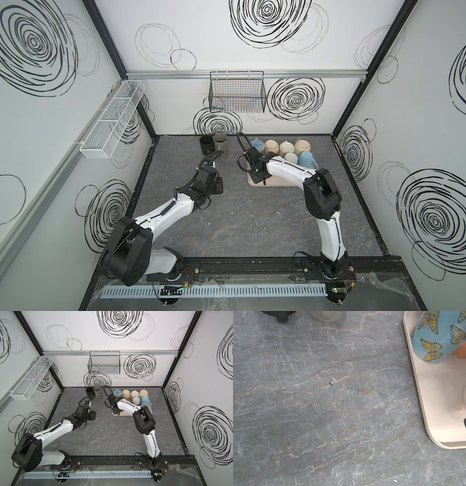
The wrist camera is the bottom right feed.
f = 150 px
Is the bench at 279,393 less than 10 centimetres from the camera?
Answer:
No
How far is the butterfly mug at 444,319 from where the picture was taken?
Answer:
The butterfly mug at 444,319 sits about 23.5 centimetres away.
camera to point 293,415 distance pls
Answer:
Estimated at 21.1 centimetres.
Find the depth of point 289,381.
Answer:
22.8 centimetres.
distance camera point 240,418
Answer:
Its depth is about 19.6 centimetres.
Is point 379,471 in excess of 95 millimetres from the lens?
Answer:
Yes
